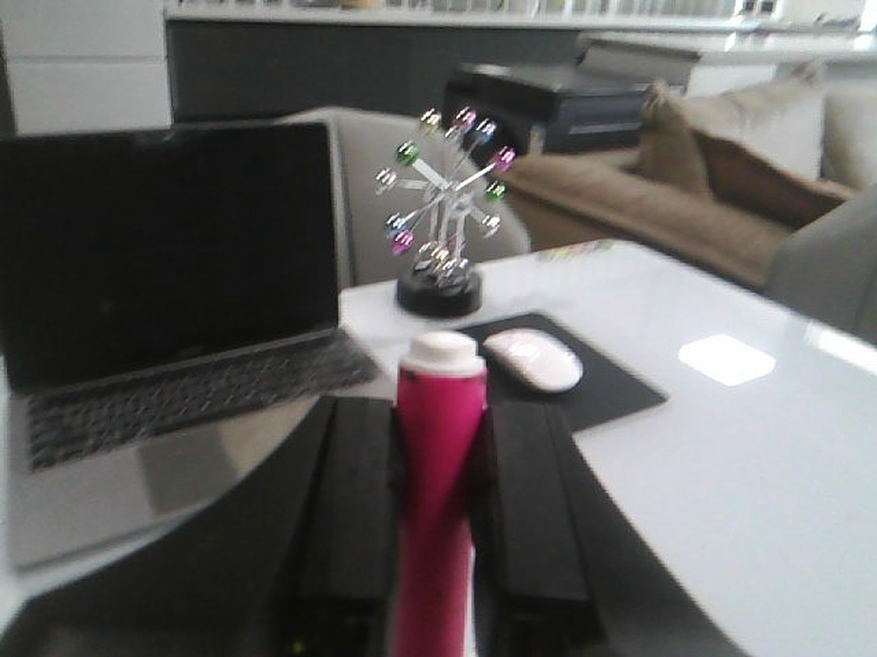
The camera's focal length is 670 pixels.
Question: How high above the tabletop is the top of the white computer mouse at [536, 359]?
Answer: 0.024 m

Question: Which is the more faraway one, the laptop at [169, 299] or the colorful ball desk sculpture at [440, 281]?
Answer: the colorful ball desk sculpture

